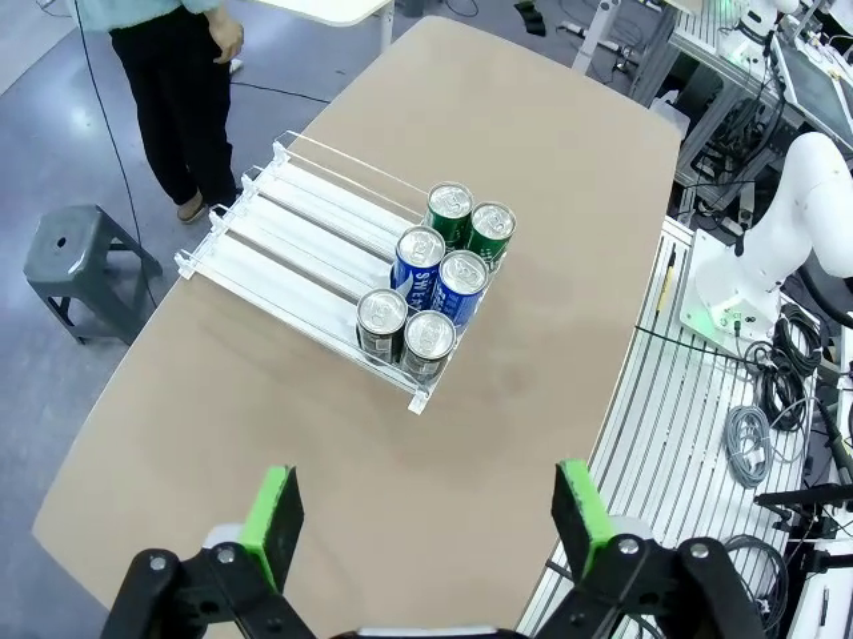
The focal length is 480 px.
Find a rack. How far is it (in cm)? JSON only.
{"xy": [300, 246], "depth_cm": 63.4}
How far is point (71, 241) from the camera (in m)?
1.09
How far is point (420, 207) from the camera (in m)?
0.68
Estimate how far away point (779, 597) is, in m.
0.61
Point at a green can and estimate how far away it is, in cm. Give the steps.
Location: (451, 200)
Endpoints: (429, 214), (468, 218)
Apparent span = sqrt((468 - 429)^2 + (218 - 214)^2) = 39 px
Real span ≈ 4.4 cm
Distance = focal length * real span / apparent span = 480 * 4.4 / 39 = 54.2 cm
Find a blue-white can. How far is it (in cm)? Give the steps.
Location: (463, 272)
Endpoints: (438, 276), (479, 296)
Apparent span = sqrt((479 - 438)^2 + (296 - 276)^2) = 46 px
Real span ≈ 4.6 cm
Distance = focal length * real span / apparent span = 480 * 4.6 / 46 = 48.0 cm
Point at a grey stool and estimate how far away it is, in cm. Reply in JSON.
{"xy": [75, 238], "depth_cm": 109.9}
